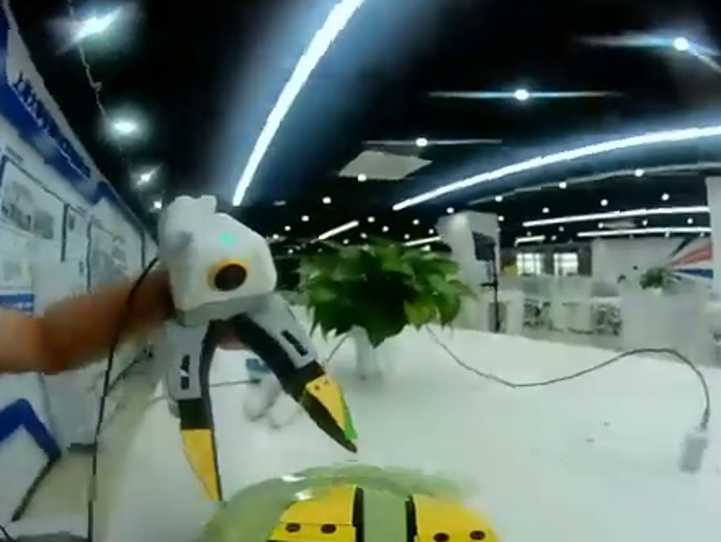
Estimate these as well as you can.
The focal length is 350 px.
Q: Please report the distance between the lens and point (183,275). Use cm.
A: roughly 21.0 cm
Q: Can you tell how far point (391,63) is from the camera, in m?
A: roughly 2.681 m
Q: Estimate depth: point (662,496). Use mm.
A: roughly 192 mm
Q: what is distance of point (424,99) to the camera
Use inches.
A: roughly 126.1 in
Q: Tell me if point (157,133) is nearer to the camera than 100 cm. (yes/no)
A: no
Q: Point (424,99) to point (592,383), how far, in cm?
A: roughly 331.3 cm
